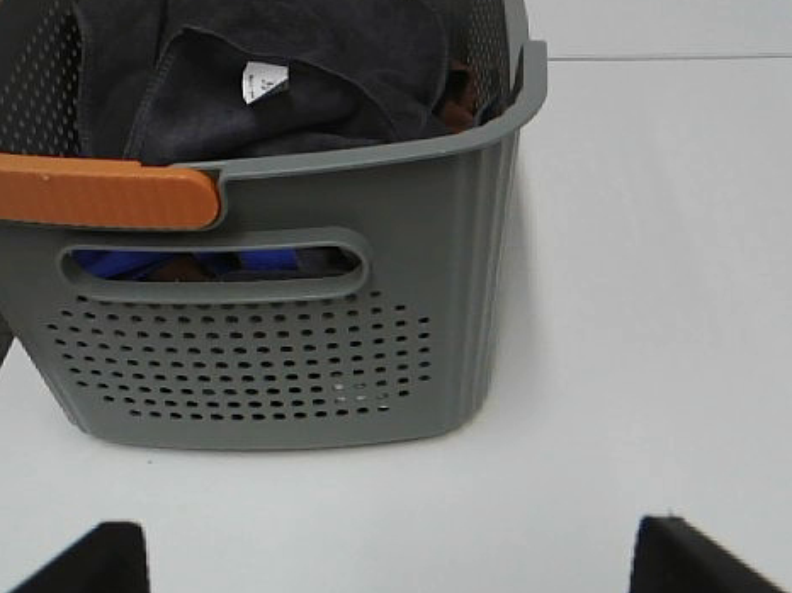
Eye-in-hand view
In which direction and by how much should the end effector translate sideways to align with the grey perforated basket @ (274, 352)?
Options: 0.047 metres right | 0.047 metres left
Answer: 0.047 metres left
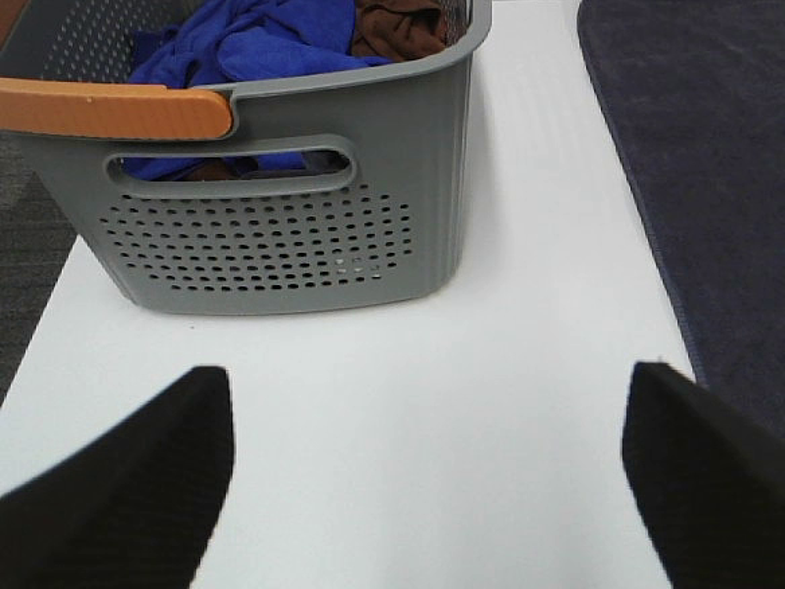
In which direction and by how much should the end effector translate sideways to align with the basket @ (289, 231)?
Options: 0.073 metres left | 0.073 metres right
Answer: 0.073 metres left
